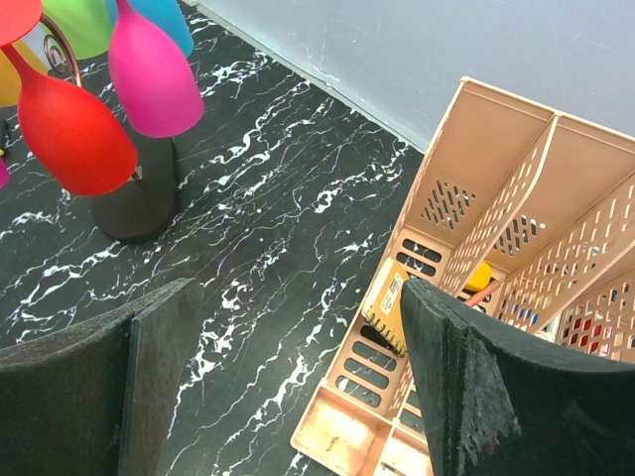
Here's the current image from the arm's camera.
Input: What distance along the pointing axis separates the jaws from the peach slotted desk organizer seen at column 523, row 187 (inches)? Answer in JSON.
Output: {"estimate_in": 5.9}
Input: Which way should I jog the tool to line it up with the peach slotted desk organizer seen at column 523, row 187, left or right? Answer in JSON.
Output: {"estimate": "right"}
